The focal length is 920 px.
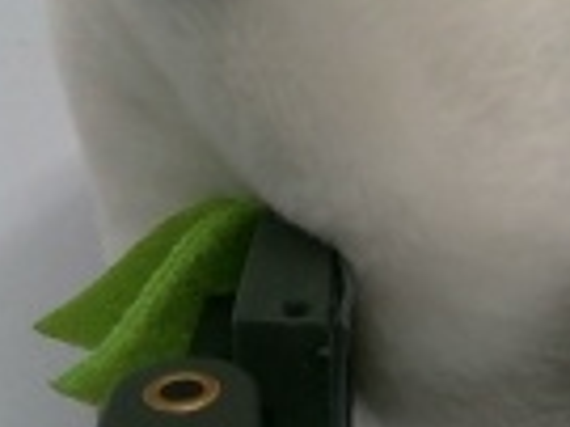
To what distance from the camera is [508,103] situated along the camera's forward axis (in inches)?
3.08

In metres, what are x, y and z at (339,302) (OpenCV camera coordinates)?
(0.005, 0.008, 0.083)

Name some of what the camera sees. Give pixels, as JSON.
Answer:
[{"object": "green felt leaf", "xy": [149, 298]}]

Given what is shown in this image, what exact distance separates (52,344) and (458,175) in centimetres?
10.2

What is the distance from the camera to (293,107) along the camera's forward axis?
0.277 ft

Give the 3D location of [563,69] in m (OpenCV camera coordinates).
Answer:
(0.024, -0.013, 0.077)

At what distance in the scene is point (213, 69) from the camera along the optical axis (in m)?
0.088

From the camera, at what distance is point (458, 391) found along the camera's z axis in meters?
0.092

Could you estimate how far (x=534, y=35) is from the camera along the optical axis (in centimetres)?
7.7

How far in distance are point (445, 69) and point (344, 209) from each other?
0.055 feet

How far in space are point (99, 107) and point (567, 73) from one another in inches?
2.11

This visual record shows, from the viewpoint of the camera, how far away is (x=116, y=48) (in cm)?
9.7

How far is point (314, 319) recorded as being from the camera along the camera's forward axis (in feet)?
0.251

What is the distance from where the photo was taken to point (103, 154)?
0.370 ft
